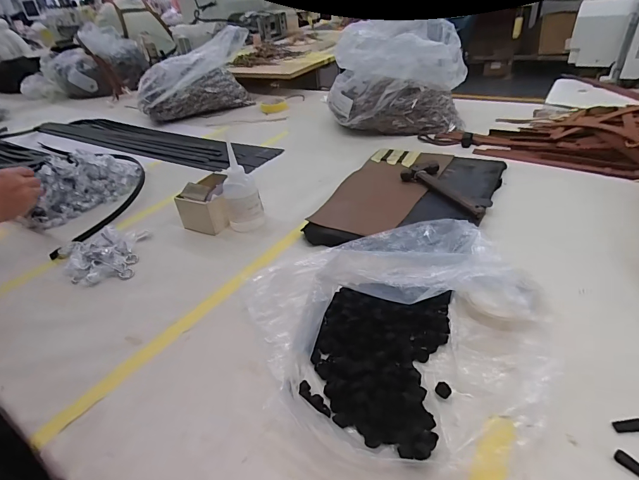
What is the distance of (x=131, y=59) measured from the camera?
168.4 centimetres

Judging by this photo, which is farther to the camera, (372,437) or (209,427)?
(209,427)

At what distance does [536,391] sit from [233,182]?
1.718 ft

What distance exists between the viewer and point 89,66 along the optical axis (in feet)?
5.15

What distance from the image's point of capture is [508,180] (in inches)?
28.85

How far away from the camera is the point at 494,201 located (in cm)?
68.7

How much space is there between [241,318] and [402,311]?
20.8 cm

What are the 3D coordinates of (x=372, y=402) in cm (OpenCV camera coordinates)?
(5.2, 15.8, 36.5)

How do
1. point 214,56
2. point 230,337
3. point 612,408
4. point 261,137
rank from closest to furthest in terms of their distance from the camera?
point 612,408 < point 230,337 < point 261,137 < point 214,56

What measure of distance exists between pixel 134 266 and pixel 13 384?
0.735ft

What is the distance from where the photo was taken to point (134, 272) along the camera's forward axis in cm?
61.0

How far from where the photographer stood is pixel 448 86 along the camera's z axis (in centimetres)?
95.0

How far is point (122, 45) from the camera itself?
166.9 cm

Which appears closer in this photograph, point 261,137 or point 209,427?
point 209,427

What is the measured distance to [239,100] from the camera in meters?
1.31

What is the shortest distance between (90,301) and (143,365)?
7.14 inches

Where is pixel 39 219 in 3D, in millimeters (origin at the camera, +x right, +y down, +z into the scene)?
(-549, -40, 733)

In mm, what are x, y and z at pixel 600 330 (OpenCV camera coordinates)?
(327, 105, 434)

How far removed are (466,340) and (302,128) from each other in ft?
2.79

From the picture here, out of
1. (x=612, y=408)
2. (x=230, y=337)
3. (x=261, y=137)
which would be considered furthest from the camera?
(x=261, y=137)

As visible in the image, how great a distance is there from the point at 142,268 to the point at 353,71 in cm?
66.2

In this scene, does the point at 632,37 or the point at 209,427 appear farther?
the point at 632,37

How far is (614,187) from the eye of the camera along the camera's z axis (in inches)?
26.78
